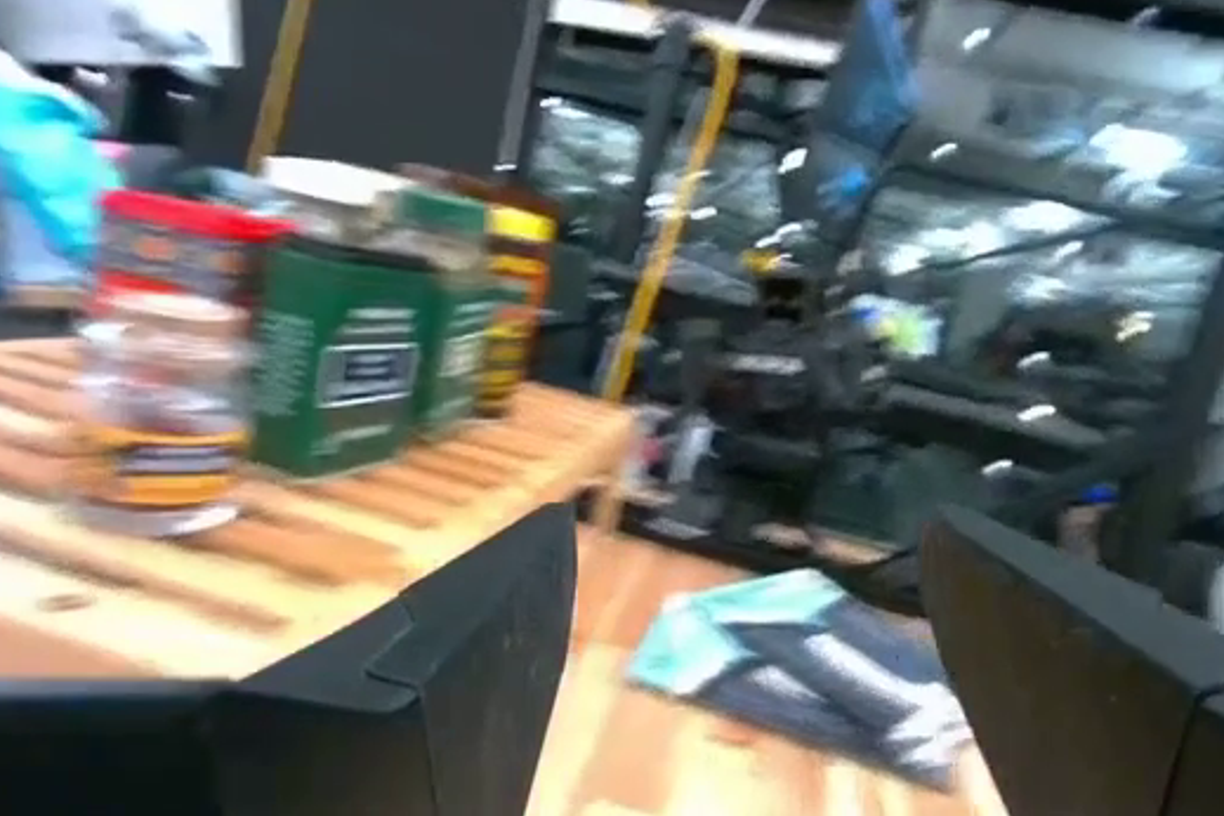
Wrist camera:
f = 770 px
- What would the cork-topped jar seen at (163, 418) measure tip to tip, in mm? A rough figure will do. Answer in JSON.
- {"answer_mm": 62}
